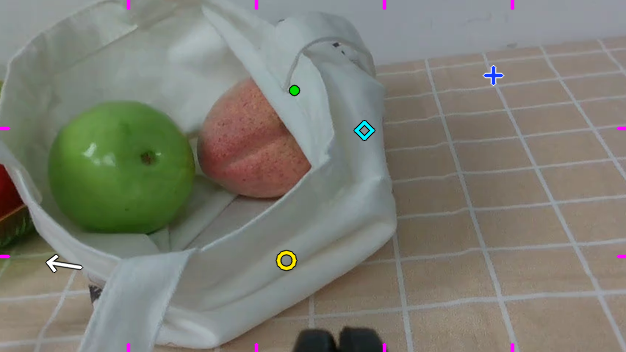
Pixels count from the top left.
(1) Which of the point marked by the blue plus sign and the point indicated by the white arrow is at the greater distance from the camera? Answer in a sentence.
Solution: The farther one is the point marked by the blue plus sign.
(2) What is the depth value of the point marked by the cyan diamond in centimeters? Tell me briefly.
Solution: 33.1 cm, roughly.
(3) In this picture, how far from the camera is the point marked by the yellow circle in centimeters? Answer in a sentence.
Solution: I'd say 30.8 cm.
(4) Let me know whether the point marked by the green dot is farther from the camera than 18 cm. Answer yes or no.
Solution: yes
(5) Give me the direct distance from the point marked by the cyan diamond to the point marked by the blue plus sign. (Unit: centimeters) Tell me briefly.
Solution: Looks like 26.1 cm.
